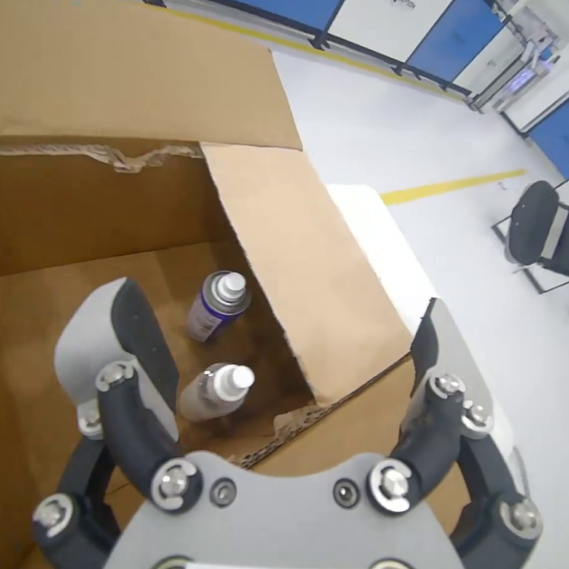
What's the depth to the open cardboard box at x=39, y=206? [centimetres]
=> Approx. 22.0 cm
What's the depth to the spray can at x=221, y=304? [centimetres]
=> Approx. 25.8 cm
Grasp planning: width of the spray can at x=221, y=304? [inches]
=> Approx. 1.6 in
